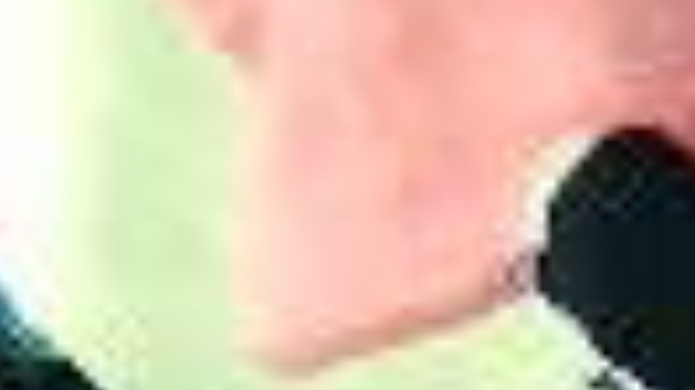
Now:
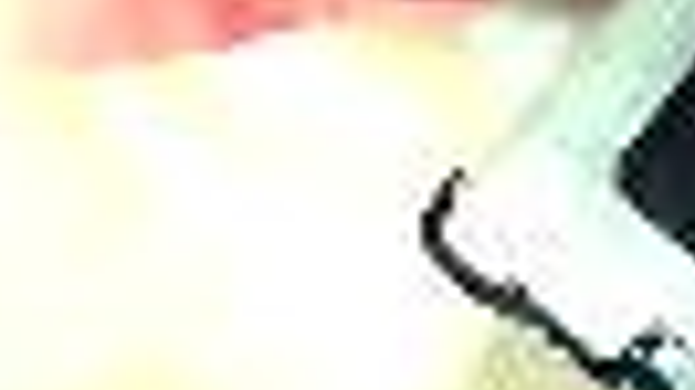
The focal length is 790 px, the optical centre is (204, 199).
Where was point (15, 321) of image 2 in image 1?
[56, 112]
